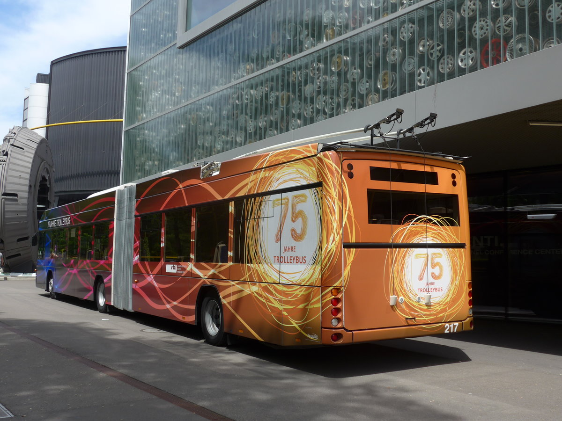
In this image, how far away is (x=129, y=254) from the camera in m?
13.1

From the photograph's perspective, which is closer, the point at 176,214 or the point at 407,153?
the point at 407,153

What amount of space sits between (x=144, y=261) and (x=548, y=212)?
984 centimetres

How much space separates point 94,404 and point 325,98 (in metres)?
10.9

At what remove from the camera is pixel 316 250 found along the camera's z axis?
287 inches

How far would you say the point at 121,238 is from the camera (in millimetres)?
13750

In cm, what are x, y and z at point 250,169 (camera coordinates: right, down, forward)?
(-48, -65, 879)

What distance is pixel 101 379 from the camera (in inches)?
277

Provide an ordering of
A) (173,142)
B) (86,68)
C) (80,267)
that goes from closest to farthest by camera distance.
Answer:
(80,267), (173,142), (86,68)

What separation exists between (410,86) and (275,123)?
5.78 m

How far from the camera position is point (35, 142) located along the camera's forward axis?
102ft

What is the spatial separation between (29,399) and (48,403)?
11.6 inches

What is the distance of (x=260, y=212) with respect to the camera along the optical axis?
8430 mm

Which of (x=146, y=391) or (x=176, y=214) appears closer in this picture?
(x=146, y=391)

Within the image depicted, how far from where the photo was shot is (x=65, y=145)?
49.7m

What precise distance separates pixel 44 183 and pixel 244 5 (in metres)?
20.0

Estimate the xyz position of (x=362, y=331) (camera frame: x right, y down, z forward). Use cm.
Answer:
(106, 157, 722)

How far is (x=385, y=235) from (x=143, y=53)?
2170 centimetres

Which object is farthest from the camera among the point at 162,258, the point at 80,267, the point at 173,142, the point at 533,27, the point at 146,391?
the point at 173,142

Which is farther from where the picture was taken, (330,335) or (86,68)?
(86,68)

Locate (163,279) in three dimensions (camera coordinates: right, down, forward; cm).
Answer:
(-242, 141, 1146)

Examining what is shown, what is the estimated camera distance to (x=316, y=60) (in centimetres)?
1552

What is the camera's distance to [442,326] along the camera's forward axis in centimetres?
794
